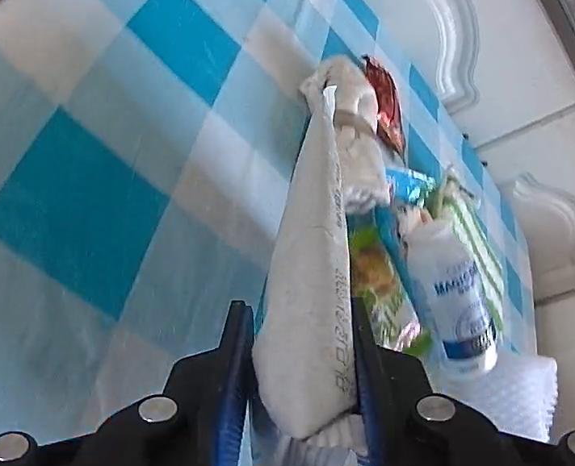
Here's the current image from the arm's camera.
Checking: how far is the surface at (67, 276) from my camera right now? (in m) Just the number.

0.148

Estimate depth: the surface at (192, 346). (in m) Just the number.

0.179

What's the depth to the surface at (89, 252)? (in m) Just the number.

0.157

Compare the depth of the surface at (339, 364) and the surface at (94, 181); which is closer to the camera?

surface at (339, 364)

What's the camera's distance to the surface at (481, 111)? (in m) Just the number.

0.520

So how far away from us is the surface at (6, 120) in this picture? (in m) Just the number.

0.143

Say how far the surface at (481, 111) is from the surface at (192, 346). (in m) Just the number.

0.462

How far off is the surface at (94, 181) from the surface at (67, 276)? (in m) Just the number.

0.037

